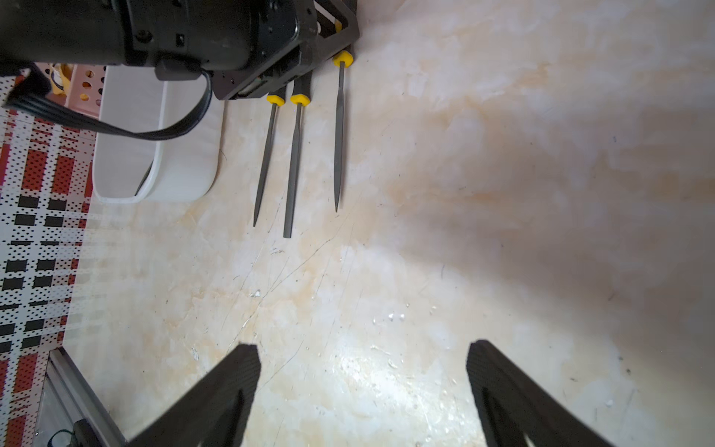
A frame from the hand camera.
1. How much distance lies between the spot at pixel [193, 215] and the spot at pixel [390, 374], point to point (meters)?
0.282 m
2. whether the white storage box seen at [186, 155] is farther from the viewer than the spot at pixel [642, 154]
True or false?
true
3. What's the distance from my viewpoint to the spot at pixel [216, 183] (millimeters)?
290 mm
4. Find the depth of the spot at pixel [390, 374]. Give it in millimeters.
173 mm
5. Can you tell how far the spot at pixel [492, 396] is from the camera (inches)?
3.2 in
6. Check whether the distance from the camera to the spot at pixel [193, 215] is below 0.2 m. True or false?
false
